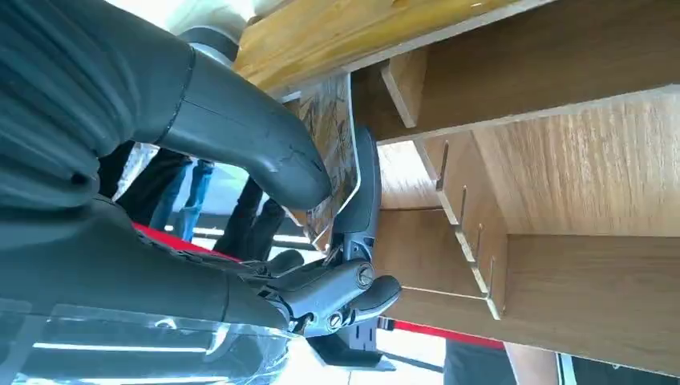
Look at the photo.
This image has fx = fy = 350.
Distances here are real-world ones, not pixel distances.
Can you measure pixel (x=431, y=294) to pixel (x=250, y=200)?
190.0 centimetres
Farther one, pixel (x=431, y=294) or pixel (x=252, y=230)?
Pixel (x=252, y=230)
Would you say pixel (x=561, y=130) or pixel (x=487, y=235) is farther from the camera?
Pixel (x=487, y=235)
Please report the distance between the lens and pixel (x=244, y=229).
195.1 centimetres
